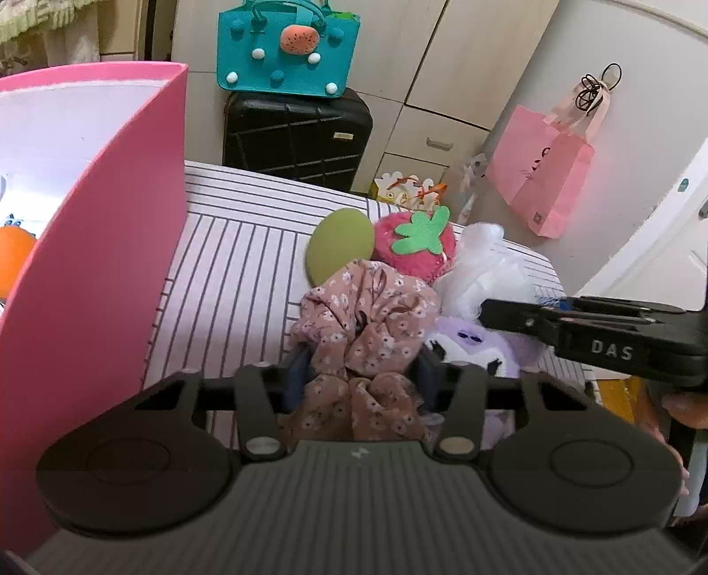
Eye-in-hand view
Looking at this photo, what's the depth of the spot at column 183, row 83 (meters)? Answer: 0.128 meters or so.
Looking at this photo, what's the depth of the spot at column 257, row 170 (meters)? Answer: 0.732 meters or so.
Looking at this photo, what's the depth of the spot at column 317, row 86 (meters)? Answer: 0.638 meters or so.
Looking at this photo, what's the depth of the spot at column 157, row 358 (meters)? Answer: 0.142 meters or so.
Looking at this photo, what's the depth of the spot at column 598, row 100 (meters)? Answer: 0.535 meters or so.
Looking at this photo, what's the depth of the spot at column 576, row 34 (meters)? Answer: 0.598 meters or so.
